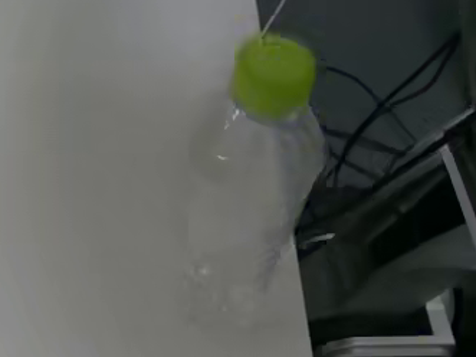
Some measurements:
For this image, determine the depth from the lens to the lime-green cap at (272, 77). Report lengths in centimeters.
20.9 centimeters

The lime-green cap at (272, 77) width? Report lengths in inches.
1.2 inches

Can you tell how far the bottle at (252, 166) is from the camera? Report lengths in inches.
9.3 inches

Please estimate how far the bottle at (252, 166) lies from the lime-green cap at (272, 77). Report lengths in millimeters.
41 millimeters

